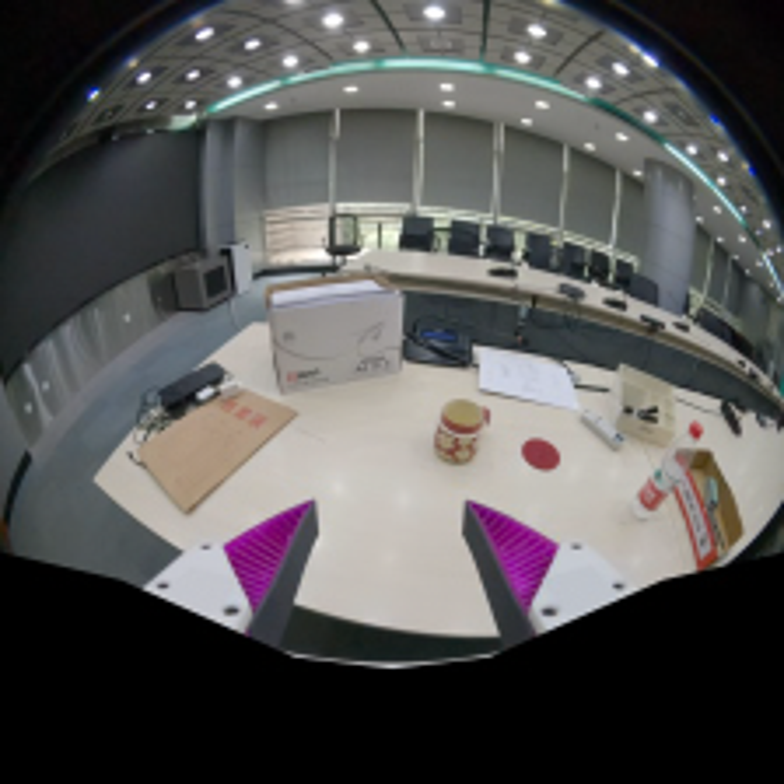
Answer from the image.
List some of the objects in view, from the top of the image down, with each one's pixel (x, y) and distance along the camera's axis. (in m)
black office chair: [418, 232], 4.242 m
black office chair: [344, 236], 4.522 m
black office chair: [463, 239], 4.117 m
black office chair: [498, 239], 4.285 m
black office chair: [537, 246], 4.092 m
black office chair: [575, 264], 4.370 m
black office chair: [600, 264], 4.395 m
black office chair: [624, 271], 4.392 m
white paper sheet: [358, 288], 0.770 m
white cardboard box: [323, 334], 0.663 m
white paper sheet: [505, 372], 0.820 m
white power strip: [593, 421], 0.636 m
patterned mug: [460, 425], 0.513 m
red round coaster: [537, 453], 0.580 m
brown paper envelope: [197, 453], 0.524 m

